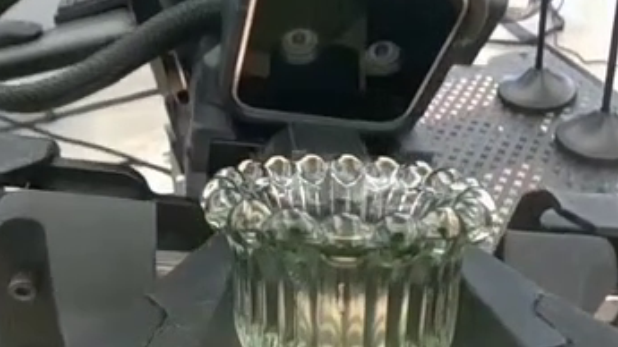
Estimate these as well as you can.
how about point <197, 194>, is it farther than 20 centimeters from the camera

no

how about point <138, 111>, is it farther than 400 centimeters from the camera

no

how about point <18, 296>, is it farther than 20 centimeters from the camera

no

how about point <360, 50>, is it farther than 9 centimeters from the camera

yes

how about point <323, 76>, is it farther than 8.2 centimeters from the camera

yes

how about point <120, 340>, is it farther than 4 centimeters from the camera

yes

